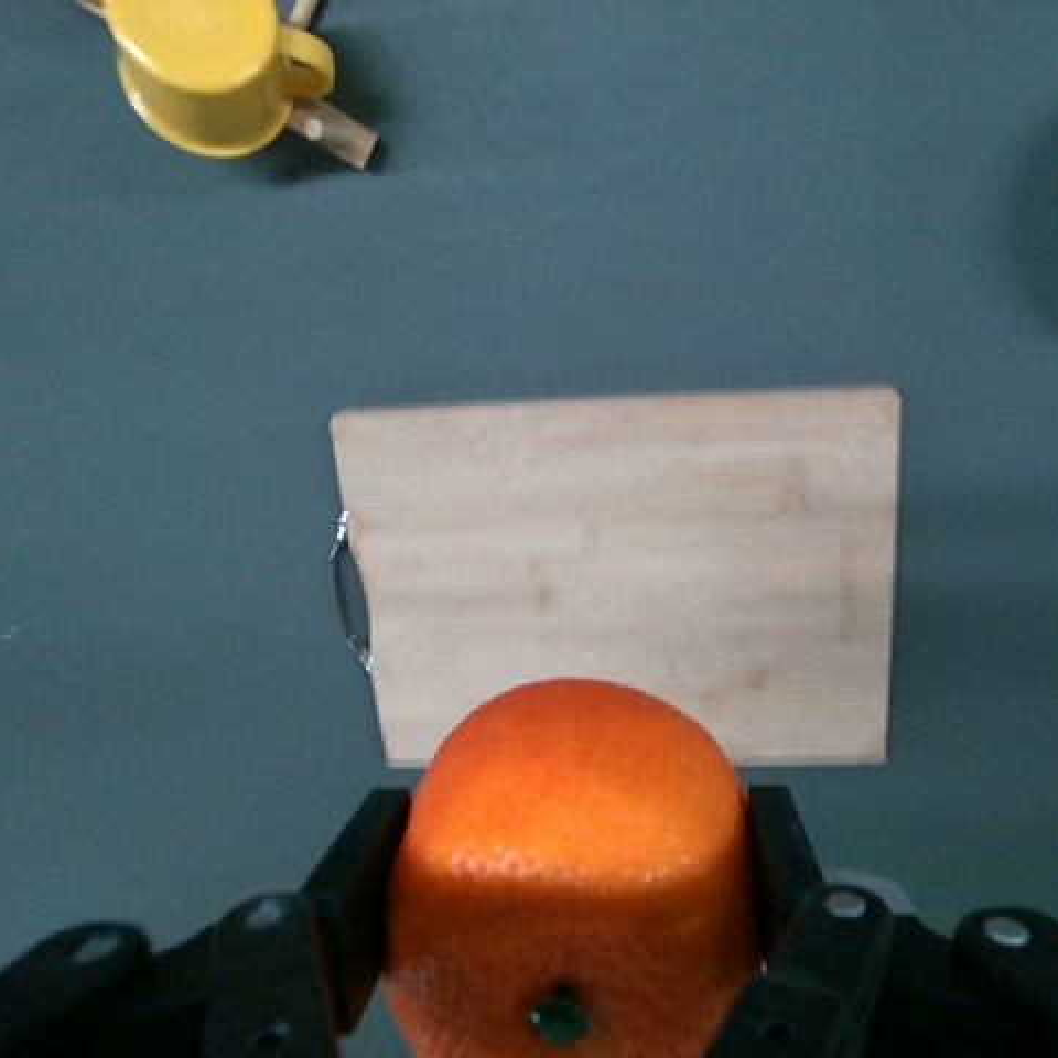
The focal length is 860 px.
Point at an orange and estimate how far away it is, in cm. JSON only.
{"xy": [571, 913], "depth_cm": 12.2}
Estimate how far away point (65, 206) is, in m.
0.485
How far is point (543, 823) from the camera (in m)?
0.128
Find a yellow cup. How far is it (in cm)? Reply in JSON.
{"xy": [214, 71], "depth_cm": 36.1}
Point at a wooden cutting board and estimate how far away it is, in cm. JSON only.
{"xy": [688, 549], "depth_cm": 51.3}
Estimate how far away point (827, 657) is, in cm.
52.9
